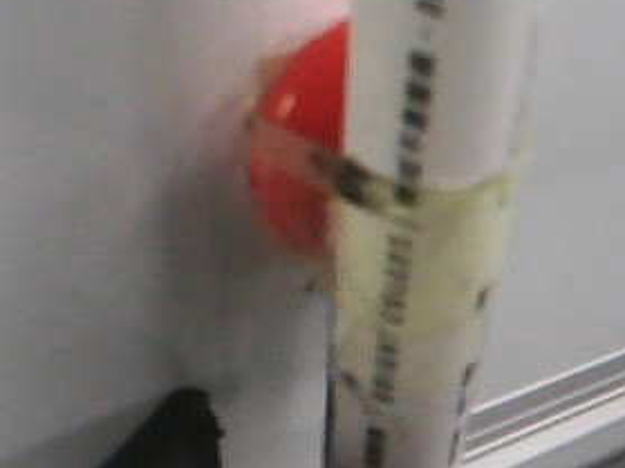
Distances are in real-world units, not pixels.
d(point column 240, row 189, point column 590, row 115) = 5.0 centimeters
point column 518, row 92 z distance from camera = 8.5 centimeters
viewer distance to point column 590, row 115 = 13.6 centimeters
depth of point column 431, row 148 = 8.5 centimeters
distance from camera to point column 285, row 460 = 14.3 centimeters
